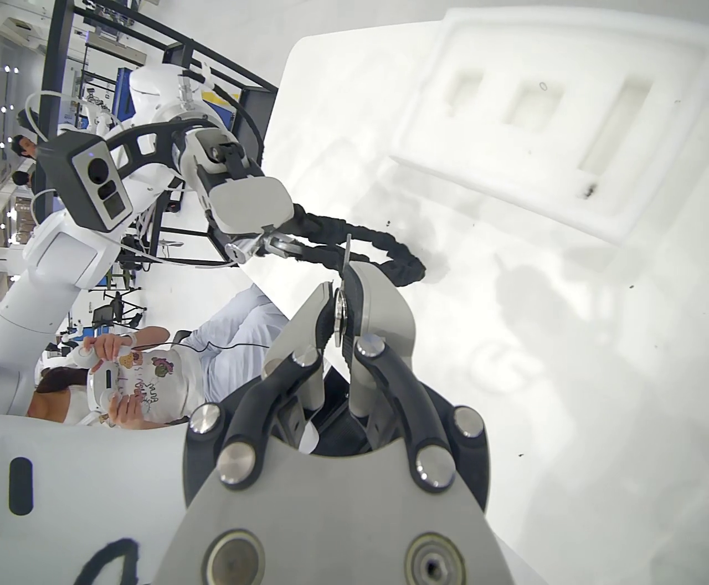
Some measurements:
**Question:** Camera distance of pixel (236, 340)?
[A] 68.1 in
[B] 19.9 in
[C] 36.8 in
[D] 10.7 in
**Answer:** C

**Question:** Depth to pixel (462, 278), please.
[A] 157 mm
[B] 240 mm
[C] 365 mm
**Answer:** C

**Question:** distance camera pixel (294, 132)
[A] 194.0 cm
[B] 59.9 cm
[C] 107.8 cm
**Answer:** B

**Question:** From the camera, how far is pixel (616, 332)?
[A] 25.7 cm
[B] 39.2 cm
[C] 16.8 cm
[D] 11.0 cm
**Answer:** A

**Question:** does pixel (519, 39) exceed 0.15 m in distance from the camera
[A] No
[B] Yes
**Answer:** B

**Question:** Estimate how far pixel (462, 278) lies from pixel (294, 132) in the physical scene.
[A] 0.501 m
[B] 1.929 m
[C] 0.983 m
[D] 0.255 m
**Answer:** A

